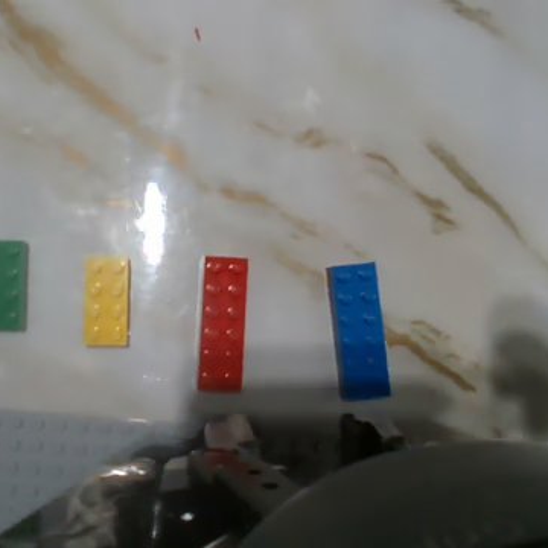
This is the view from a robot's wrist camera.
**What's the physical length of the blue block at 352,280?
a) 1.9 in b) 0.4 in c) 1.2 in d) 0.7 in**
a) 1.9 in

